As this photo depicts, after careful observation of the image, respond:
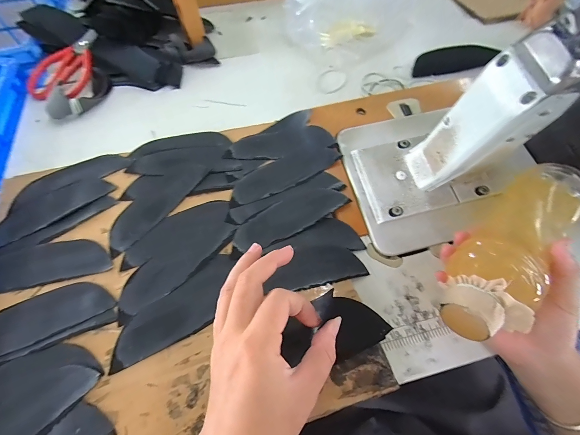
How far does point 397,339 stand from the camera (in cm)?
27.9

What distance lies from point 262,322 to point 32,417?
0.819ft

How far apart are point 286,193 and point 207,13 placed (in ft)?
1.63

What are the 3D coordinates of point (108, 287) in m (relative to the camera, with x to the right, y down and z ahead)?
(-0.194, 0.074, 0.298)

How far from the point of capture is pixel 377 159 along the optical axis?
350 mm

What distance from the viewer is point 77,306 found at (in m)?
0.29

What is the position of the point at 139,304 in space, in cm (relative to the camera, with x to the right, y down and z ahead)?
(-15.6, 9.0, 29.0)

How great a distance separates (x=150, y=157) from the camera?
1.257ft

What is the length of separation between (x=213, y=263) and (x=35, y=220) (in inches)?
9.10

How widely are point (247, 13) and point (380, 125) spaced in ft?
1.35

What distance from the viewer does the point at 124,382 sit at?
260 millimetres

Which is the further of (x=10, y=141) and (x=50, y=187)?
(x=10, y=141)

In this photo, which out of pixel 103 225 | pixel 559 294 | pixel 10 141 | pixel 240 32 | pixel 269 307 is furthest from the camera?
pixel 240 32

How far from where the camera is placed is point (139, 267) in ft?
1.02

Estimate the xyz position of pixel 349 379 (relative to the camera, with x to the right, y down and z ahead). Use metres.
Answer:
(0.055, 0.150, 0.259)

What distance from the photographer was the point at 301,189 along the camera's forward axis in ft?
1.15

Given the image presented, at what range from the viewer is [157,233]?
0.33 meters

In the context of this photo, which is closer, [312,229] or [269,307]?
[269,307]

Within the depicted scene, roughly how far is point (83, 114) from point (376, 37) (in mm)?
473

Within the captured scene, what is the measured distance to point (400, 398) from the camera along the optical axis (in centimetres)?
35.8

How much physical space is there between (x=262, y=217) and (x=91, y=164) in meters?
0.26

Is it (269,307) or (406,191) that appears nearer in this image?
(269,307)

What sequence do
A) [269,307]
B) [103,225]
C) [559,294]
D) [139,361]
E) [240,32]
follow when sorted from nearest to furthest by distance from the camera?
[269,307] < [559,294] < [139,361] < [103,225] < [240,32]
